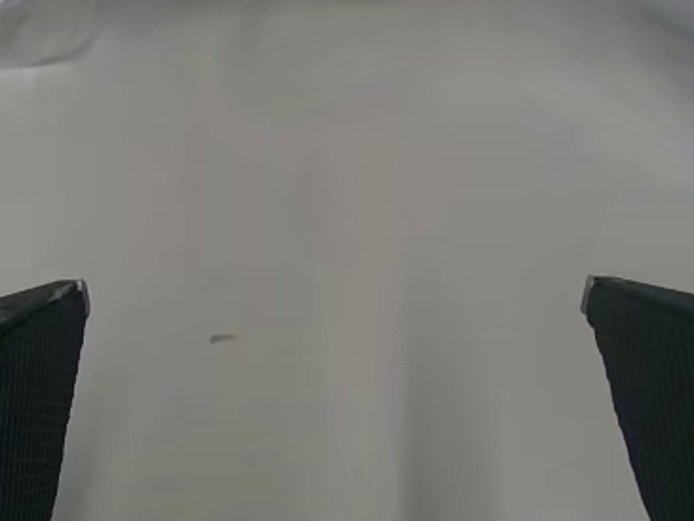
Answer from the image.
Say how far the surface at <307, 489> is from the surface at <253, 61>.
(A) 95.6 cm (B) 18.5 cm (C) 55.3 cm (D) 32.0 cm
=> (B) 18.5 cm
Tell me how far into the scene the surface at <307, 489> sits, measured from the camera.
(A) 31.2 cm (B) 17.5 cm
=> (B) 17.5 cm
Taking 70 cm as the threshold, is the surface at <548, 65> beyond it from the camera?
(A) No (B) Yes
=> (A) No
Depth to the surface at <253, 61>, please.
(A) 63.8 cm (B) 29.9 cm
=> (B) 29.9 cm
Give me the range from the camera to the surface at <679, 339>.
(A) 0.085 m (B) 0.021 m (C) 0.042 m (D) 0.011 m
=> (A) 0.085 m
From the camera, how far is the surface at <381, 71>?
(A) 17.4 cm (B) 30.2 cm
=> (B) 30.2 cm
